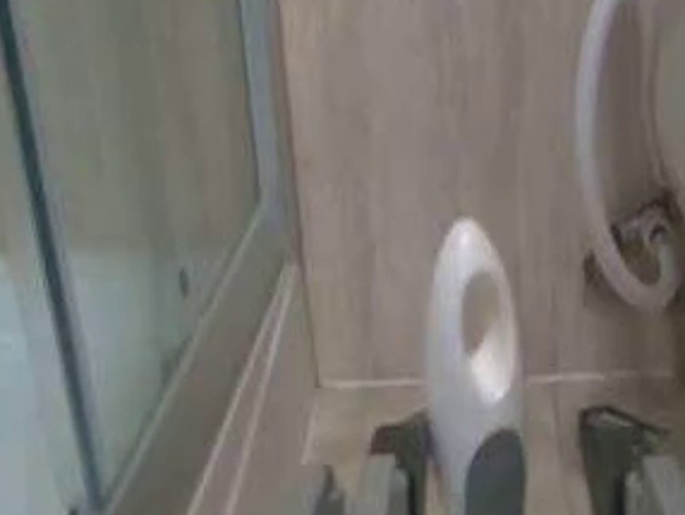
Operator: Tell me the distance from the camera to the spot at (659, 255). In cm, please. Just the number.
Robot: 68.3
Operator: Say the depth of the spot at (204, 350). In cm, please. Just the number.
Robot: 66.4
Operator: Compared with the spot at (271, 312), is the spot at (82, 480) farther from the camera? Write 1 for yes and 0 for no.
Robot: 0
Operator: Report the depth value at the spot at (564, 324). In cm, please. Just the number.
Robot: 77.2
